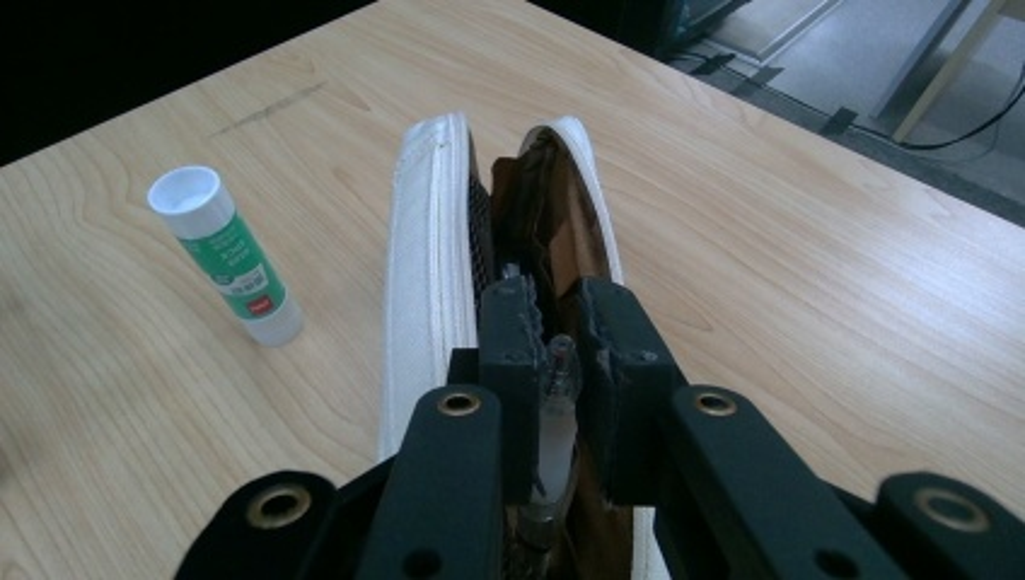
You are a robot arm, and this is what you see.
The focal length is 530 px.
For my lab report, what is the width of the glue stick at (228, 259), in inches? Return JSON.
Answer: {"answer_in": 0.9}
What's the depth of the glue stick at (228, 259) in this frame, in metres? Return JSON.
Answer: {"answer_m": 0.209}
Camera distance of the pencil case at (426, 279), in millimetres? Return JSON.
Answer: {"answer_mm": 147}
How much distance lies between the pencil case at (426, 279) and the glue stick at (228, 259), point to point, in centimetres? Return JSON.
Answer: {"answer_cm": 10.9}
